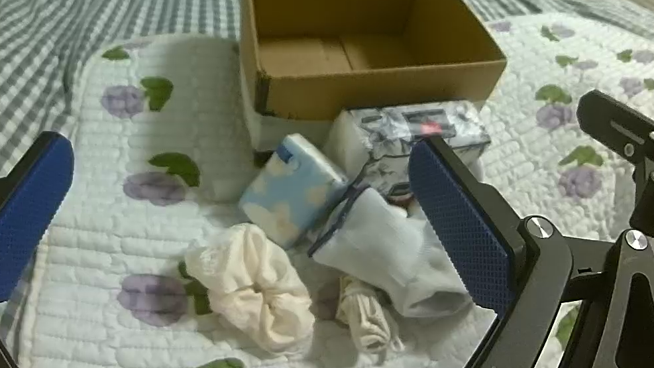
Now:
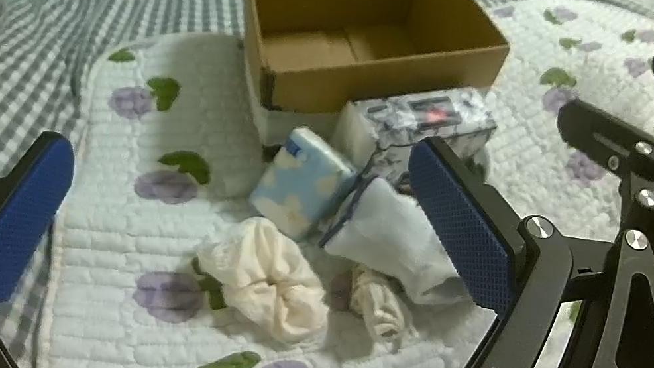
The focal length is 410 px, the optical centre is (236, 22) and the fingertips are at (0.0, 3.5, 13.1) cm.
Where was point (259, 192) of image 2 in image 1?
[248, 198]
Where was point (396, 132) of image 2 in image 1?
[390, 142]
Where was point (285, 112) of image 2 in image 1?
[278, 118]
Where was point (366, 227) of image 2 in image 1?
[355, 237]
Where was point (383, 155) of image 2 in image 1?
[375, 165]
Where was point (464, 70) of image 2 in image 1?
[460, 83]
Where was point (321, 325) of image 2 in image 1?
[307, 334]
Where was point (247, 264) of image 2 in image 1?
[234, 270]
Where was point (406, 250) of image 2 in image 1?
[395, 262]
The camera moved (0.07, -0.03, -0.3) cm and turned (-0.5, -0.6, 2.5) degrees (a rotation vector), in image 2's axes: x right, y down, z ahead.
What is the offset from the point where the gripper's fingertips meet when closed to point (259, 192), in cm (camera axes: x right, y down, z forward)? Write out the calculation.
Same point in image 1: (248, 198)
Lens distortion: small
With the camera's turn undone = (248, 198) rotated by (0.5, 0.6, -2.5) degrees = (260, 193)
Parallax in x = 260 - 259 = 1 px, too small to triangulate
Depth ~ 28.2 cm
Right of the camera ~ 1.7 cm
Down from the camera ~ 12.5 cm
Offset = (right, down, depth) - fingertips = (1.7, 12.5, 28.2) - (0.0, 3.5, 13.1) = (1.7, 9.0, 15.1) cm
Is that point where the fingertips would close? no
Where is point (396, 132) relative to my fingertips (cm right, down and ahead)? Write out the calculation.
Same point in image 1: (390, 142)
Lens distortion: too large to triangulate
Depth ~ 25.1 cm
Right of the camera ~ 10.6 cm
Down from the camera ~ 7.3 cm
Offset = (right, down, depth) - fingertips = (10.6, 7.3, 25.1) - (0.0, 3.5, 13.1) = (10.6, 3.8, 12.0) cm
Is that point where the fingertips would close? no
